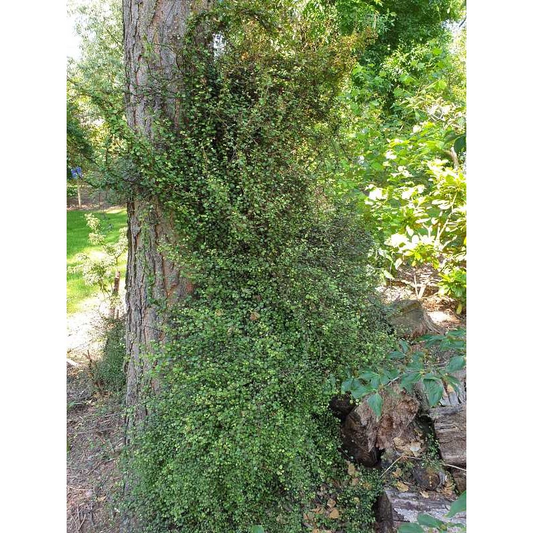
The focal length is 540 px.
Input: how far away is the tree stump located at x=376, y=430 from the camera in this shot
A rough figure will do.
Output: 183 cm
